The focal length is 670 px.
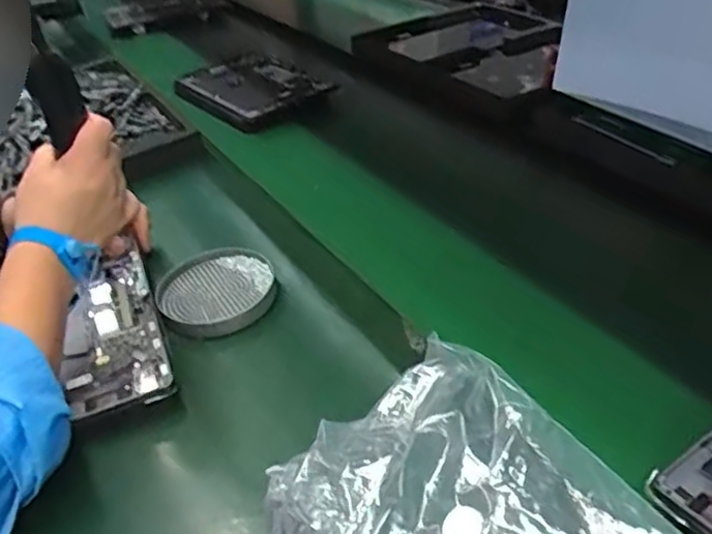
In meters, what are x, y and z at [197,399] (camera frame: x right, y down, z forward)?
(-0.130, 0.109, 0.549)

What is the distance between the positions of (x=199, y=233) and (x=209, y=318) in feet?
0.812

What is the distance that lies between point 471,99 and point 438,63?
9.0 centimetres

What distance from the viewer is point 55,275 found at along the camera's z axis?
1.829 ft

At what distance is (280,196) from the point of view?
3.304 ft

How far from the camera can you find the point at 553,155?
1014 millimetres

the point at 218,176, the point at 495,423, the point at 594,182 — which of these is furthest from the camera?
the point at 594,182

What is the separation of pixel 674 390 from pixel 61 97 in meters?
0.901

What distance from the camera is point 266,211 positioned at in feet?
2.683

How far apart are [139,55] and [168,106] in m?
0.189

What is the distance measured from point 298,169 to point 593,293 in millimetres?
494

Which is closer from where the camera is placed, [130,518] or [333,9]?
[130,518]

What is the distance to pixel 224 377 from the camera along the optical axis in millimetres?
576

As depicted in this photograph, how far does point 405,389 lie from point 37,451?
25.3 cm

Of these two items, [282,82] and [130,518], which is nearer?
[130,518]

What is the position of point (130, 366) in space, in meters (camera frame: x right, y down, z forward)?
(-0.189, 0.084, 0.565)

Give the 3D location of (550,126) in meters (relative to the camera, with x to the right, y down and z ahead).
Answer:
(0.289, -0.209, 1.004)

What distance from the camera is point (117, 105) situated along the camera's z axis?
1007mm

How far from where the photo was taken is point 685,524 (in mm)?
409

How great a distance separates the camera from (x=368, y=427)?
1.583 feet

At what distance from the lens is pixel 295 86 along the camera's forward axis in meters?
1.077

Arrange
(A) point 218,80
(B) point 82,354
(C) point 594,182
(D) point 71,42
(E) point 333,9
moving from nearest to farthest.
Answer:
1. (B) point 82,354
2. (C) point 594,182
3. (A) point 218,80
4. (D) point 71,42
5. (E) point 333,9

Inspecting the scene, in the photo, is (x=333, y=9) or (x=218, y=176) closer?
(x=218, y=176)
